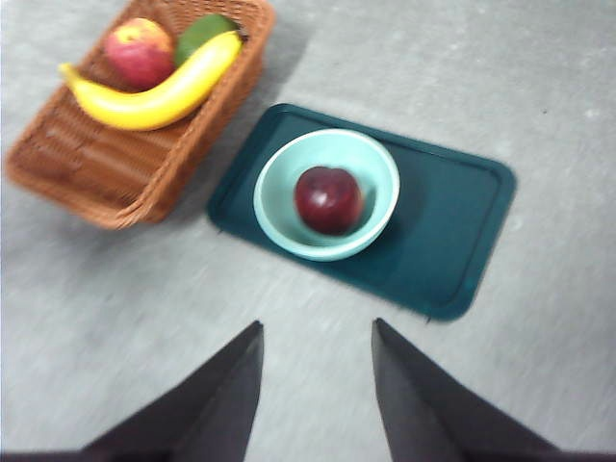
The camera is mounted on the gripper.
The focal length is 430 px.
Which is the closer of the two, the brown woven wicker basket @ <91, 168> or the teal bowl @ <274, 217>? The teal bowl.
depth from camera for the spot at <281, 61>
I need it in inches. 20.3 in.
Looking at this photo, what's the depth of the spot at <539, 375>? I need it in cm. 32.6 cm.
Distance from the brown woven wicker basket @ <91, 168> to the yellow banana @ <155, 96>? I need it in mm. 115 mm.
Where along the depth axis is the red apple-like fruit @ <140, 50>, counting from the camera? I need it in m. 0.459 m.
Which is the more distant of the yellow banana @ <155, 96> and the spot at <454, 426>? The yellow banana @ <155, 96>.
